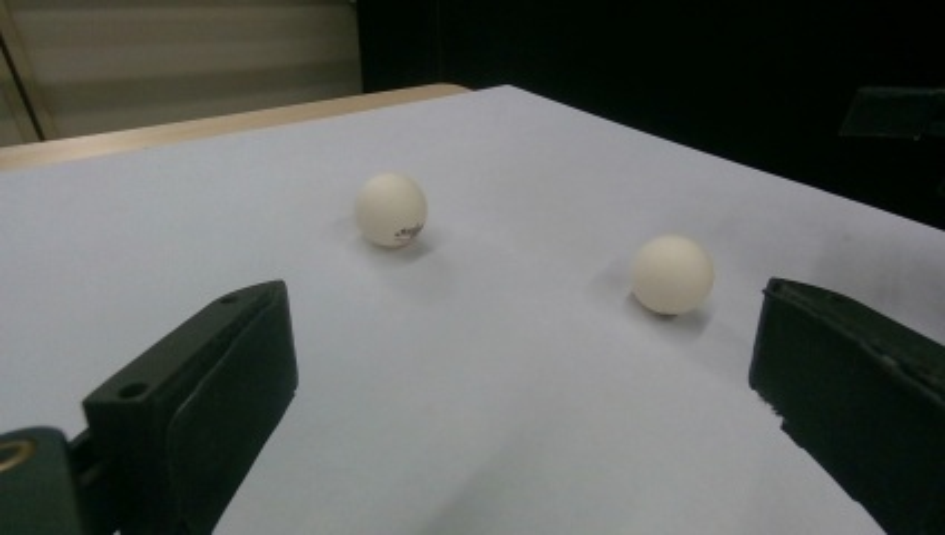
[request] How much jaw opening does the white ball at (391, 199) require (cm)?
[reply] 3.7
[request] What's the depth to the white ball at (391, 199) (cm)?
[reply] 25.2
